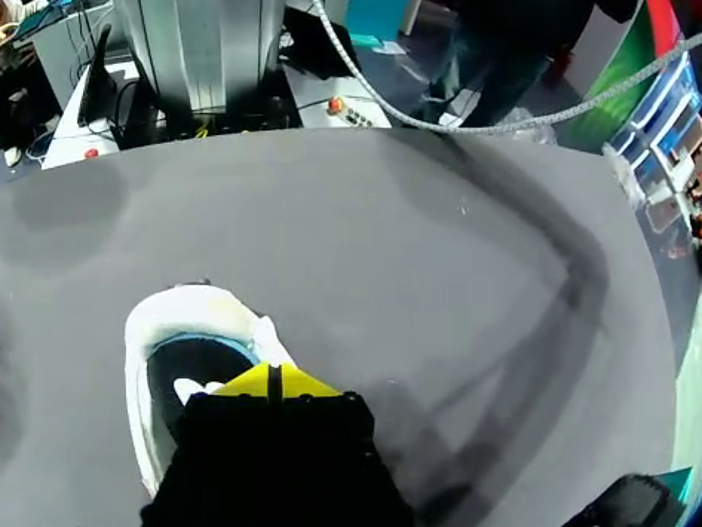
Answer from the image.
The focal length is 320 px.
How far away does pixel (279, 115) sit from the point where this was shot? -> about 627mm
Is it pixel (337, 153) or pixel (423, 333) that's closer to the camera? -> pixel (423, 333)
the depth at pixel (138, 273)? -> about 207mm
